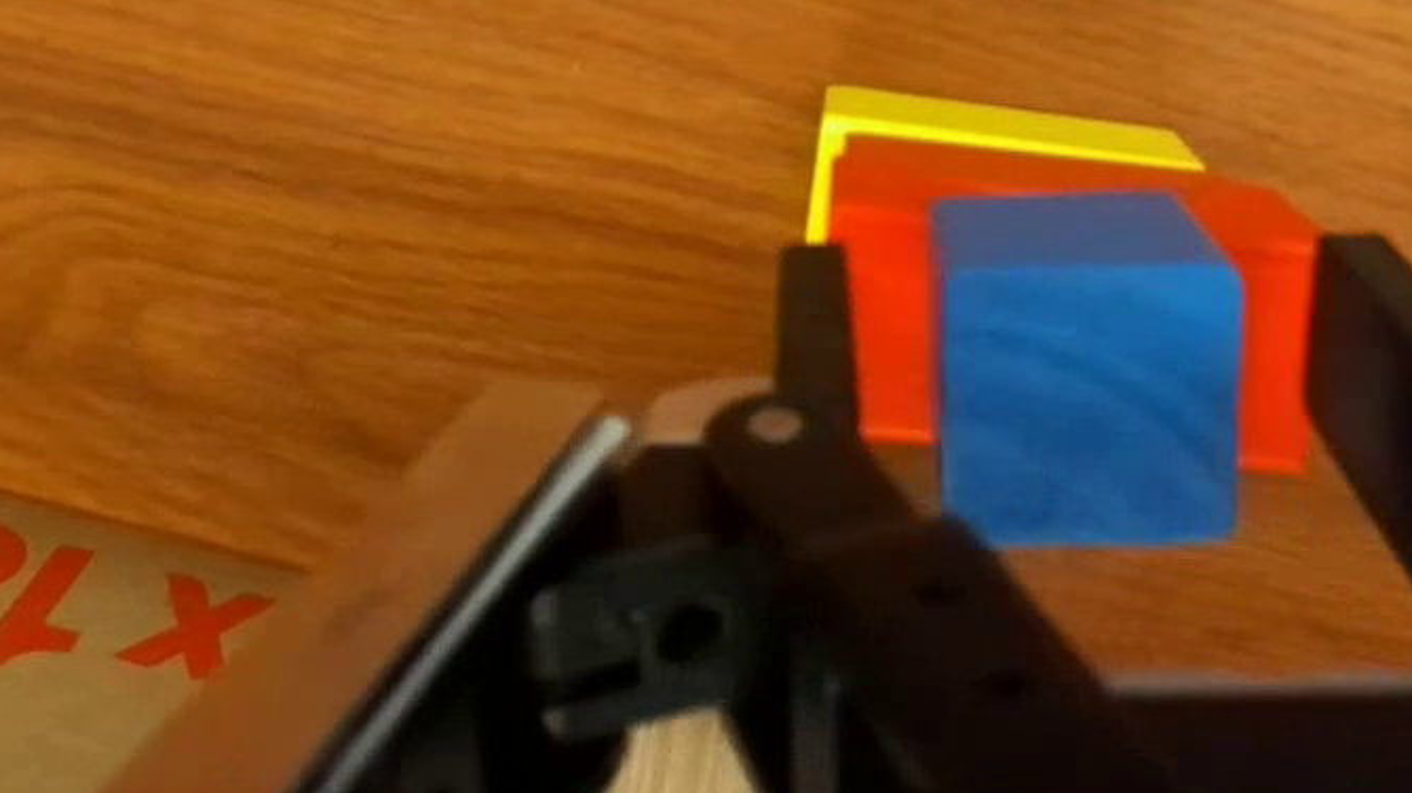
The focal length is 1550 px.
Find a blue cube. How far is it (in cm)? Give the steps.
Location: (1088, 292)
Edge pixels: (938, 375), (1239, 365)
Size in the image = sqrt((1239 - 938)^2 + (375 - 365)^2) = 301 px
Real size: about 3.0 cm
Distance from the camera = focal length * real size / size in the image = 1550 * 3.0 / 301 = 15.4 cm
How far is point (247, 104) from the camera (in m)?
0.281
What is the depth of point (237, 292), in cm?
29.0
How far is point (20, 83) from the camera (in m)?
0.281
